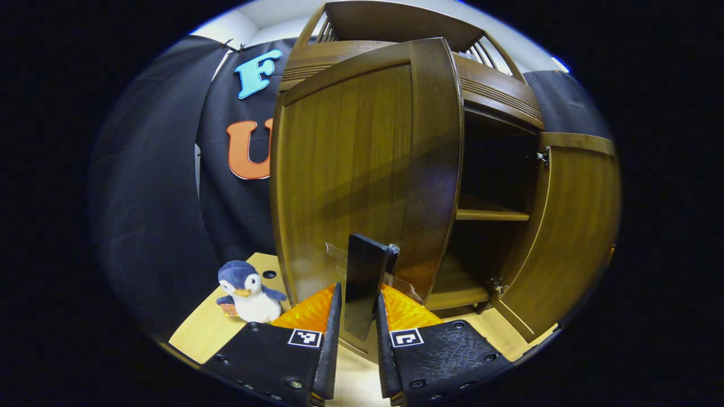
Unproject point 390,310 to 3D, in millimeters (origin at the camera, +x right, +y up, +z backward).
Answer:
(18, -75, -95)

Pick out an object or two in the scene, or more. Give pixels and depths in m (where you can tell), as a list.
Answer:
- dark flat handle (365, 282): 0.121 m
- table (198, 333)

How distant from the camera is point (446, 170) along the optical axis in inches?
4.46

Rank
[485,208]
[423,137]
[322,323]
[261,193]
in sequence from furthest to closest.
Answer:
[261,193]
[485,208]
[423,137]
[322,323]

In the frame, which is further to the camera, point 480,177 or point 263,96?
point 263,96

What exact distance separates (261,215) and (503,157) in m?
0.90

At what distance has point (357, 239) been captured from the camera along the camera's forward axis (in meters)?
0.12

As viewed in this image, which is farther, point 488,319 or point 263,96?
point 263,96

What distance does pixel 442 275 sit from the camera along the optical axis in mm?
487

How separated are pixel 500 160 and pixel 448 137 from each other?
43.5 centimetres

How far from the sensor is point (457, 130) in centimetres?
10.1

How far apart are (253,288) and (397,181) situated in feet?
1.23

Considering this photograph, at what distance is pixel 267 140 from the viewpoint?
24.03 inches

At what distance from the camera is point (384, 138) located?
0.14 m

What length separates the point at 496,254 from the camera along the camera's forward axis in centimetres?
37.5

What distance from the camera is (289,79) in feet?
0.68

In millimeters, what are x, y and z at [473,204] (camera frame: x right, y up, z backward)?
(248, 3, -345)

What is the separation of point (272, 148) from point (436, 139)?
0.783ft
